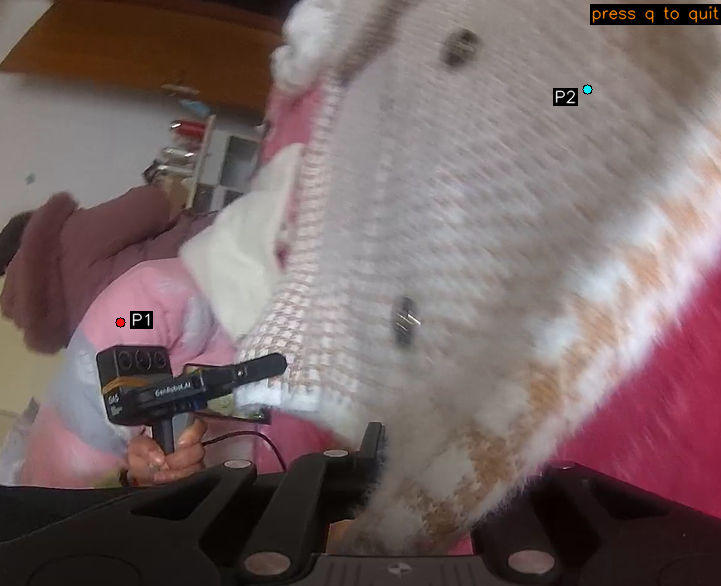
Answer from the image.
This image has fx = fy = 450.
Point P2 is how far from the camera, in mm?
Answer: The depth is 141 millimeters.
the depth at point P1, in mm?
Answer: 580 millimeters or so.
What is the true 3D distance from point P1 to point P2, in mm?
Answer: They're about 624 millimeters apart.
